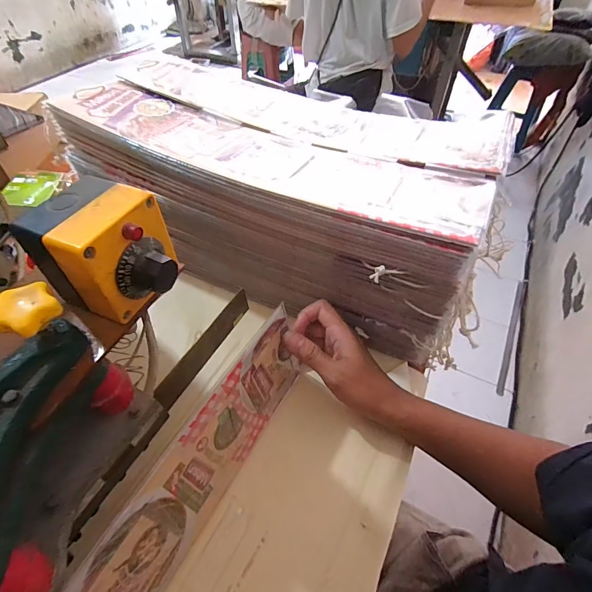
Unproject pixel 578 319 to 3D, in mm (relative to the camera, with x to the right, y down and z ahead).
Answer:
(852, 71, 1079)

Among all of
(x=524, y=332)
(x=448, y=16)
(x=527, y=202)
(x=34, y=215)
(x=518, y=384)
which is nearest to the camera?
(x=34, y=215)

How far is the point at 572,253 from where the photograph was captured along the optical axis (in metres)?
1.324

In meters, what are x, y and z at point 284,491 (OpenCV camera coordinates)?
(-0.012, 0.204, 0.369)

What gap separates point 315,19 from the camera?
131.8 cm

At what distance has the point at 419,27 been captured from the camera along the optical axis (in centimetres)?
133.1

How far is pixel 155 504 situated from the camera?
0.284 m

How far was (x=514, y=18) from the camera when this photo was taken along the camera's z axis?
1426mm

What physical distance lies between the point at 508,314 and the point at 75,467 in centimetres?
178.3

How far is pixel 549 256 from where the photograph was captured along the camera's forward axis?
1.554 m

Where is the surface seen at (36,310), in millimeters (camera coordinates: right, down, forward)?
(-155, 9, 205)

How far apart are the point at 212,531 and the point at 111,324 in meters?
0.239

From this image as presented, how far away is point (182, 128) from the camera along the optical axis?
0.449 m

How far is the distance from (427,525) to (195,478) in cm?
41.2

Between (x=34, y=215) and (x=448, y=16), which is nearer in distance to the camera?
(x=34, y=215)

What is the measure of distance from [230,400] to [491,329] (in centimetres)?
148.1

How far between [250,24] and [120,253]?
2.789 m

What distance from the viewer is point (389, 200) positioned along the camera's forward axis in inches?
13.93

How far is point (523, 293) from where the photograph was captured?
64.43 inches

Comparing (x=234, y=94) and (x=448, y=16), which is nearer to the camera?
(x=234, y=94)

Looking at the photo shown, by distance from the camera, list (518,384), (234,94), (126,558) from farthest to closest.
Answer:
(518,384), (234,94), (126,558)

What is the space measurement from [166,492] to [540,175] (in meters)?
2.812

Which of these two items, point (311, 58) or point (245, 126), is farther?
point (311, 58)
